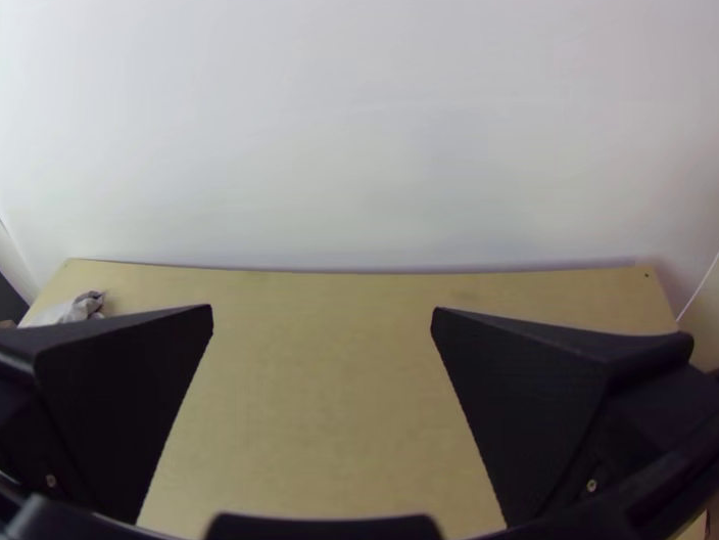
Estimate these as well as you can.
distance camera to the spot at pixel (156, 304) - 19.9 in
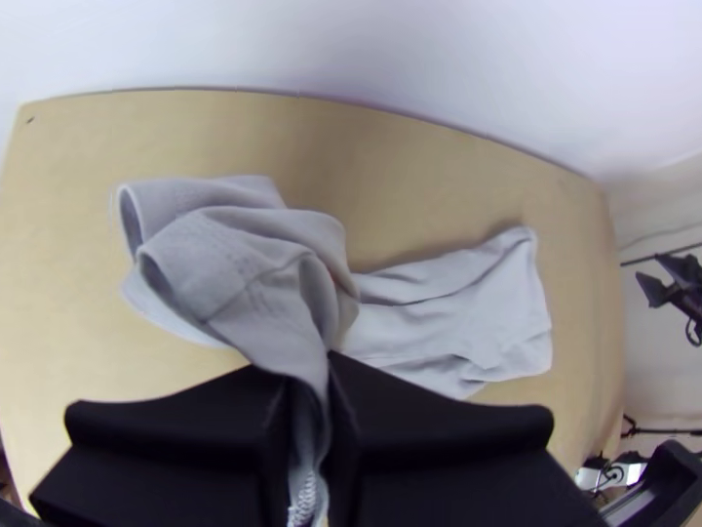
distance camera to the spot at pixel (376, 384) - 2.6 in
